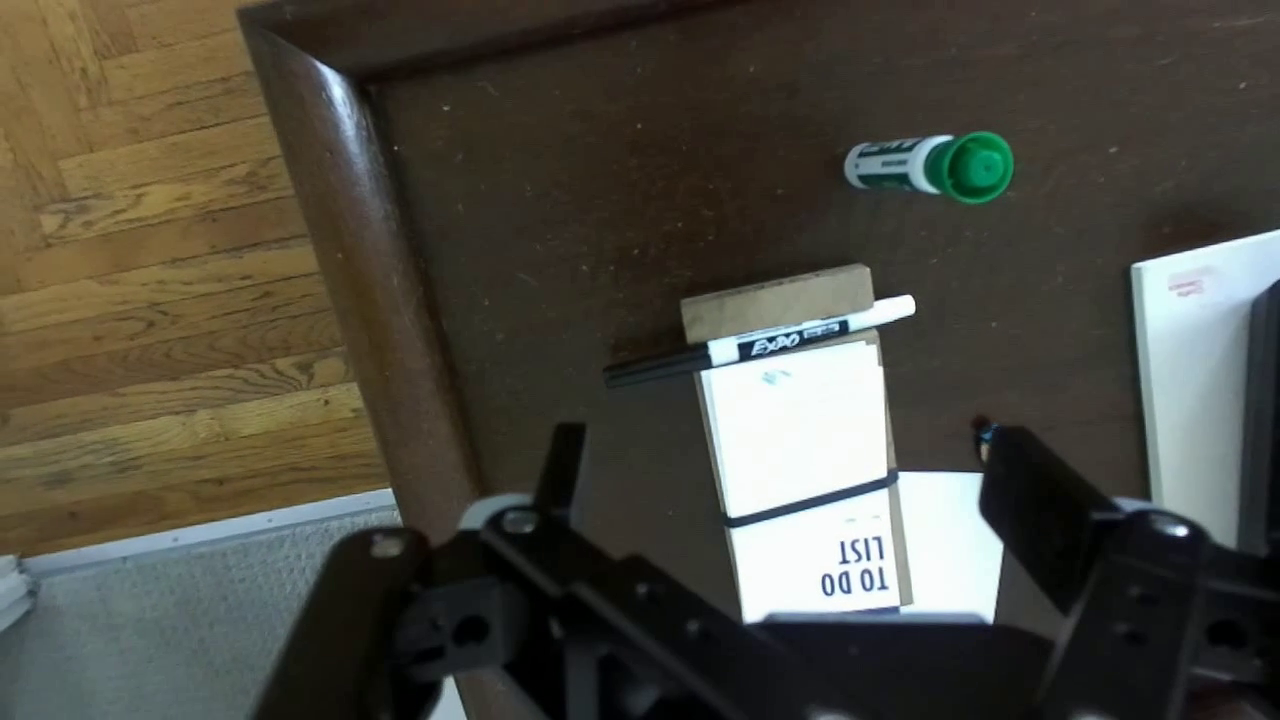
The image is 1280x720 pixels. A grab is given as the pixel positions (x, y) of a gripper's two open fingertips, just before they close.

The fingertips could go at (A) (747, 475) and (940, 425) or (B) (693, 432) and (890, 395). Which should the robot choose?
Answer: B

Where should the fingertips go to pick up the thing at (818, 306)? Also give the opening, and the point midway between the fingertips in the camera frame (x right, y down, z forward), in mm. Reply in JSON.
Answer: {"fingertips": [[700, 456], [890, 394]], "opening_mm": 90, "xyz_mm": [68, 29, 335]}

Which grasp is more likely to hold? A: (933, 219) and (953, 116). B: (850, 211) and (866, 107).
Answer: A

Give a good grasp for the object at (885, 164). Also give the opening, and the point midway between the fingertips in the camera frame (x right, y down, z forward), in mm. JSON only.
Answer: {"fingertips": [[934, 233], [947, 101]], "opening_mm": 39, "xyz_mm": [90, -59, 224]}

